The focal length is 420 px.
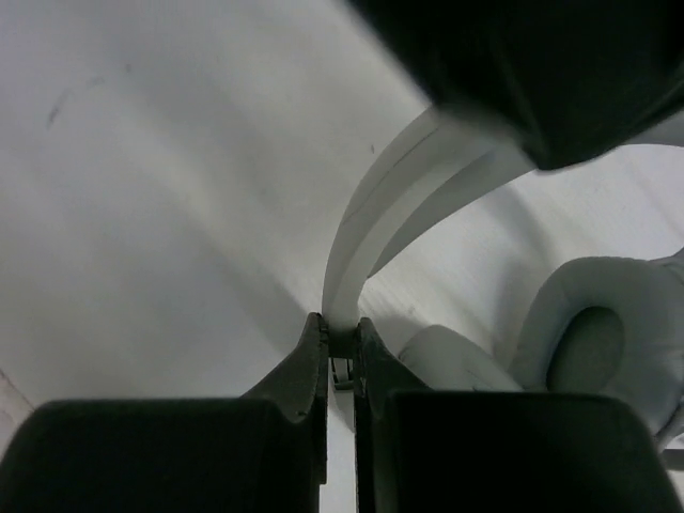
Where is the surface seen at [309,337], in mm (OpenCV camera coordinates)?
(-11, 22, 121)

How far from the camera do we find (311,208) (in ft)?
0.90

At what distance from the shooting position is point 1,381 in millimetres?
239

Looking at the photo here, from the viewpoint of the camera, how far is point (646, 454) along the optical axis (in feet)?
0.10

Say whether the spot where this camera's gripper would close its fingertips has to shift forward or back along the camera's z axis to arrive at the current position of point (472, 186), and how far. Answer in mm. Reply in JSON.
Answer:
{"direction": "back", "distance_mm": 22}

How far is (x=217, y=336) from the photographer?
0.849 ft

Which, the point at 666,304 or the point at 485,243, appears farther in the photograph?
the point at 485,243

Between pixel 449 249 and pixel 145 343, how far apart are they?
20.2 centimetres

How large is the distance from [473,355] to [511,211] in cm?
11.6

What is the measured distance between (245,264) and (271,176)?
0.196 feet

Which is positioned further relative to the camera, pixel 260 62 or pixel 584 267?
pixel 260 62

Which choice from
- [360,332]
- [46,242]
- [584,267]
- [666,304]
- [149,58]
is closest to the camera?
[360,332]

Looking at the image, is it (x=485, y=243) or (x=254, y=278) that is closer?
(x=254, y=278)

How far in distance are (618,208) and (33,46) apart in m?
0.41

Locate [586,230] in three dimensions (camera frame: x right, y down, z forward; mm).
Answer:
(172, -21, 299)

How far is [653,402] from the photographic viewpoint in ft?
0.57

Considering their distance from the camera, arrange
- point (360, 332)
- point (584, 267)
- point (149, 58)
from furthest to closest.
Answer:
point (149, 58) → point (584, 267) → point (360, 332)

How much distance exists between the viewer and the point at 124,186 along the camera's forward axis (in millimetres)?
262

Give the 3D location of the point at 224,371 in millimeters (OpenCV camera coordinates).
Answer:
(-75, 69, 257)

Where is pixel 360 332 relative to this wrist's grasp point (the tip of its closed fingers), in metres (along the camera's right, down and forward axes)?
(0.006, -0.002, -0.024)

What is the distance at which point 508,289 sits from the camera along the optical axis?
28.6 cm

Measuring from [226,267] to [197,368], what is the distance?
64mm

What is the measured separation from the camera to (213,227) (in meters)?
0.27

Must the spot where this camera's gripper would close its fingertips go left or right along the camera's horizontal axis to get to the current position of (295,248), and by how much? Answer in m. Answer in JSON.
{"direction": "left", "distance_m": 0.031}

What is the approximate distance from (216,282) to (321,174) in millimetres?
97

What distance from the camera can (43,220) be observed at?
253mm

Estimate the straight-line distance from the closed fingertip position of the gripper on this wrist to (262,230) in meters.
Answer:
0.14
